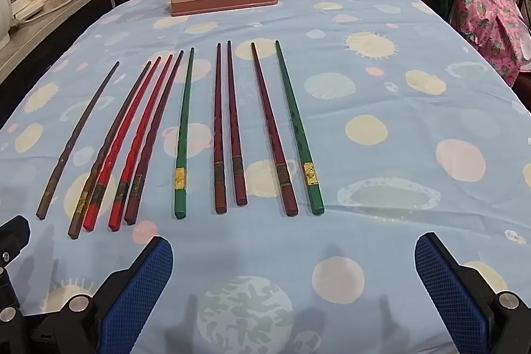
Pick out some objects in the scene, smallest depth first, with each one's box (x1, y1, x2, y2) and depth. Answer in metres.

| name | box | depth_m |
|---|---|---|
| brown chopstick | [68, 61, 151, 240] | 0.172 |
| red chopstick | [84, 56, 161, 231] | 0.176 |
| red chopstick | [108, 54, 173, 231] | 0.179 |
| red chopstick | [124, 50, 184, 225] | 0.184 |
| red chopstick | [251, 42, 298, 216] | 0.189 |
| green chopstick | [275, 41, 324, 215] | 0.192 |
| green chopstick | [174, 47, 195, 219] | 0.199 |
| brown chopstick | [36, 61, 120, 220] | 0.200 |
| red chopstick | [213, 42, 227, 214] | 0.202 |
| red chopstick | [227, 41, 248, 206] | 0.209 |

